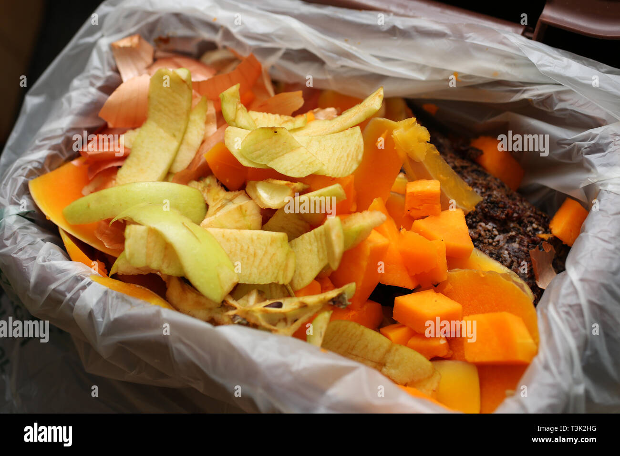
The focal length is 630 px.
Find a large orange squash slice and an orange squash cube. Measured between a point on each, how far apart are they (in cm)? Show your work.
Large orange squash slice: pixel (62, 195), depth ≈ 31.3 cm
Orange squash cube: pixel (392, 253), depth ≈ 27.3 cm
Gap in the image plane ≈ 16.2 cm
Depth gap = 31.3 - 27.3 = 4.0 cm
Total distance = sqrt(gap in the image plane^2 + depth gap^2) = sqrt(16.2^2 + 4.0^2) = 16.7 cm
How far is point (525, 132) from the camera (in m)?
0.328
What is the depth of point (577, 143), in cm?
30.6
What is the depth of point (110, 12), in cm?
35.9
